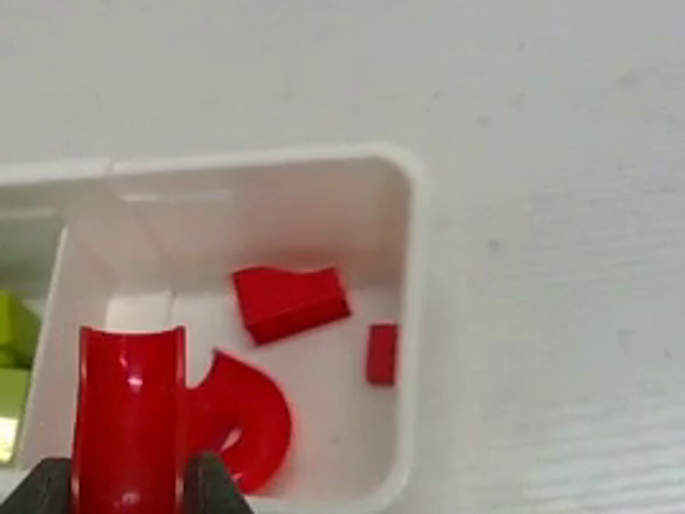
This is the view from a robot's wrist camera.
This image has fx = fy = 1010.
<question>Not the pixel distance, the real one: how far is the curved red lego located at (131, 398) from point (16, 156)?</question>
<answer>256 mm</answer>
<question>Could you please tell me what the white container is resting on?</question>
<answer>A whitish, light-coloured surface</answer>
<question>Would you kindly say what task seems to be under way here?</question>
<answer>The gripper seems to be sorting toy blocks by colour, either putting a piece into a bin or taking one out.</answer>
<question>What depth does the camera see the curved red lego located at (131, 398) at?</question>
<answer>141 mm</answer>
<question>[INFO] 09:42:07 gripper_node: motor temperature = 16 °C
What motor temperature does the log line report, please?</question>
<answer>16 °C</answer>
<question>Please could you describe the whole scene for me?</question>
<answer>A gripper at the bottom edge holds a red, curved piece over a white divided container. One compartment has several red pieces in it, and the neighbouring one on the left holds yellow-green pieces. The container sits on a plain, light surface with a few small specks.</answer>
